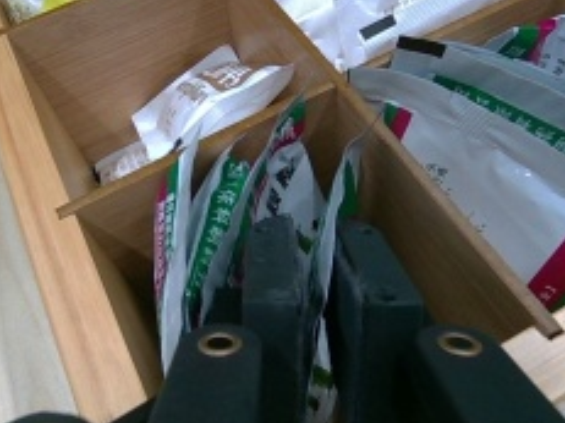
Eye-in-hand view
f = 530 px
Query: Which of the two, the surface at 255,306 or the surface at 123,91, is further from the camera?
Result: The surface at 123,91.
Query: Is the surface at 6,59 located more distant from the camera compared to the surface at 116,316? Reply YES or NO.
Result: YES.
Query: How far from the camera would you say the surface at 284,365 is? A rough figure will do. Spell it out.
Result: Three inches.
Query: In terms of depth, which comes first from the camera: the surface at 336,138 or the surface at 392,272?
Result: The surface at 392,272.
